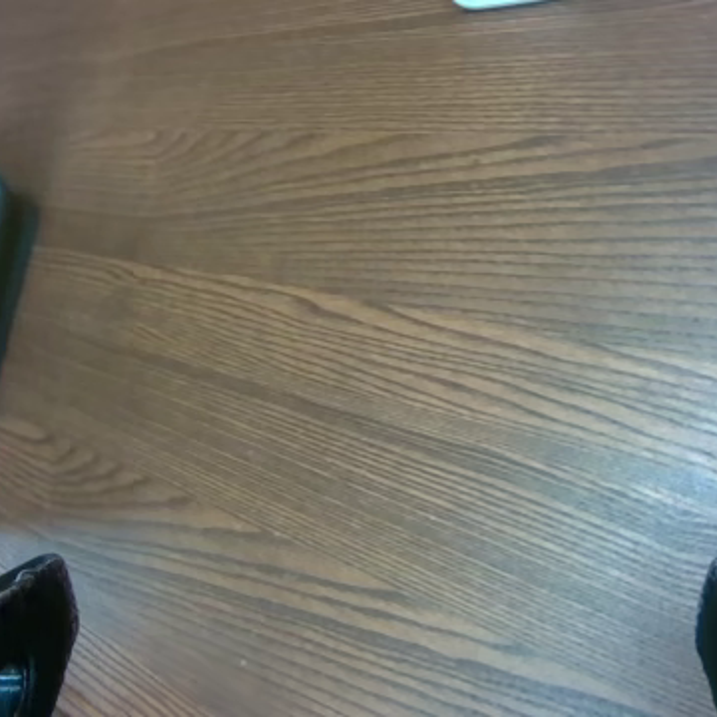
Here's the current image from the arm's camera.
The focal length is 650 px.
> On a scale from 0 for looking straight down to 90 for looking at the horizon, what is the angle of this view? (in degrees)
34
